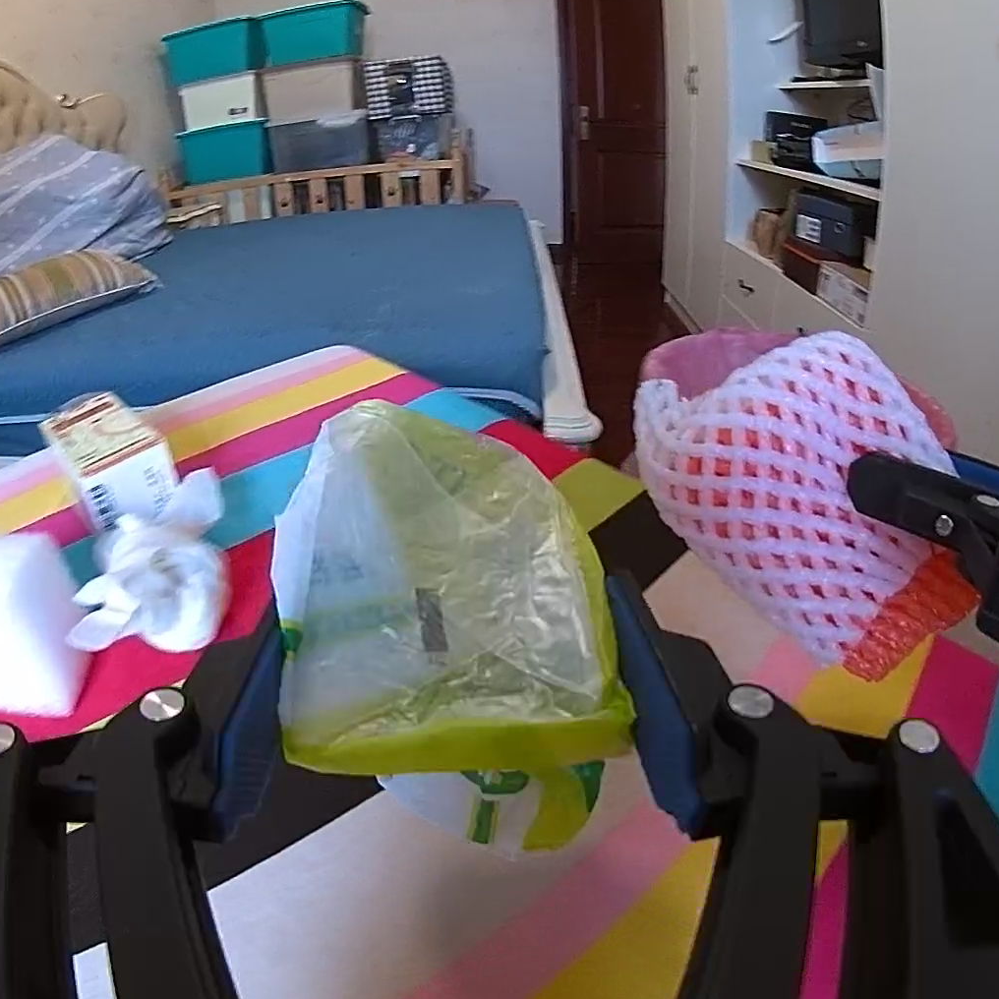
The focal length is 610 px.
Query: is the plastic bag @ [446, 625] over 3 cm wide
A) No B) Yes
Result: B
Query: How far away from the viewer does the plastic bag @ [446, 625] sit?
A) 11 cm B) 6 cm
Result: A
Query: The small carton @ [113, 457] is how far from the plastic bag @ [446, 625]?
A) 24 cm B) 11 cm
Result: A
